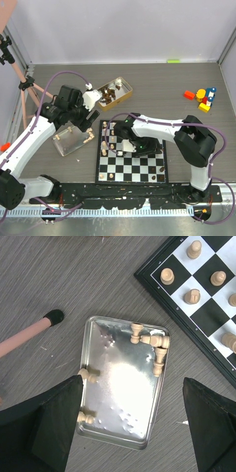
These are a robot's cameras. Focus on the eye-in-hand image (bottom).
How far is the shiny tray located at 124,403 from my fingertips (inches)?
7.4 in
